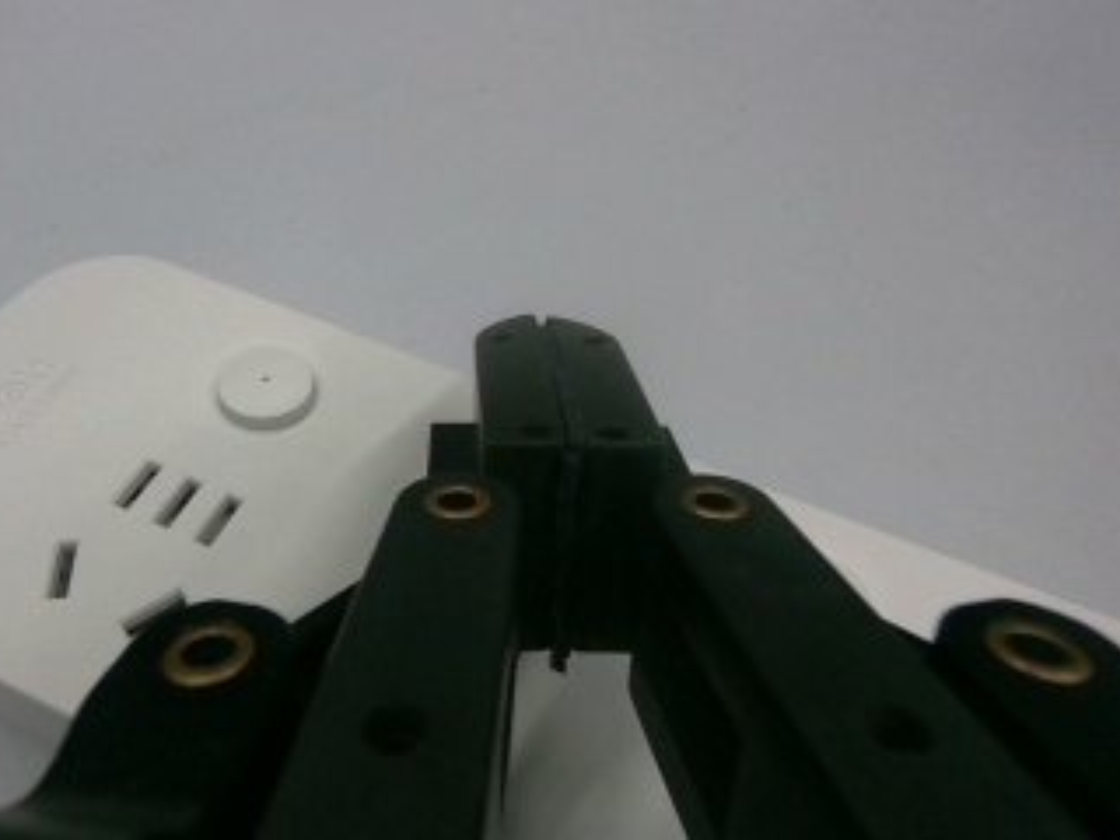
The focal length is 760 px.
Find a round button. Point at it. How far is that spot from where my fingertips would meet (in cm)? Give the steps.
Where the fingertips would meet: pixel (520, 387), depth ≈ 10.8 cm
Round button: pixel (267, 379), depth ≈ 11.4 cm
Forward = object depth − fingertip depth = 11.4 − 10.8 = 0.6 cm
Right of the fingertips ≈ -3.8 cm
Down from the fingertips ≈ -0.1 cm
Straight-line distance = √(forward² + right² + down²) = √(0.6² + (-3.8)² + (-0.1)²) = 3.8 cm
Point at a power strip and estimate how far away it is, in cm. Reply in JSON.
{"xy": [148, 453], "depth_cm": 10.6}
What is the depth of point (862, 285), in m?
0.197
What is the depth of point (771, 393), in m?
0.170
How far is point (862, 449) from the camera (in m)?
0.163
